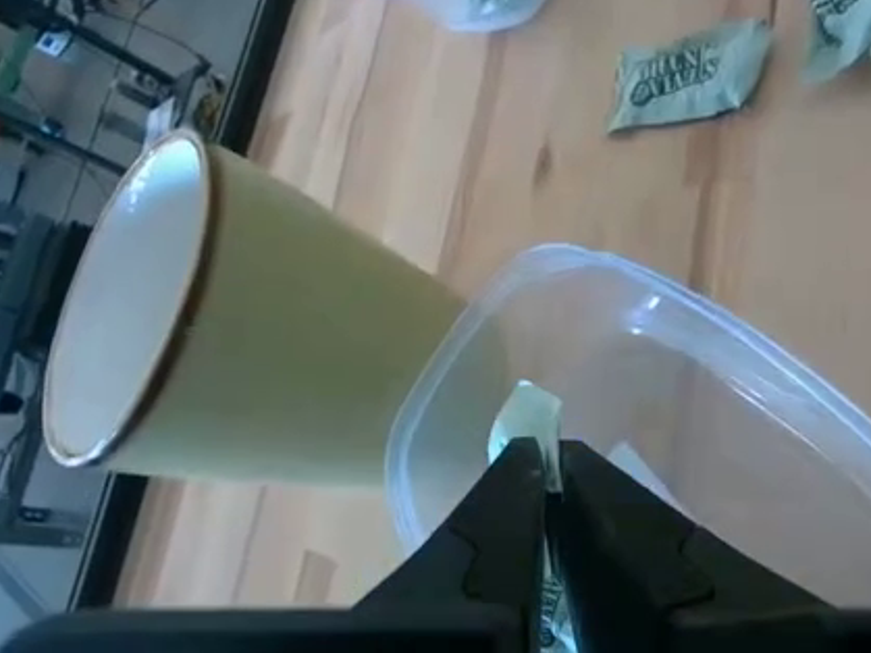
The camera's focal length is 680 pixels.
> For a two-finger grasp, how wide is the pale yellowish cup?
Approximately 10.8 cm.
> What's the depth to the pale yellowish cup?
Approximately 16.4 cm.
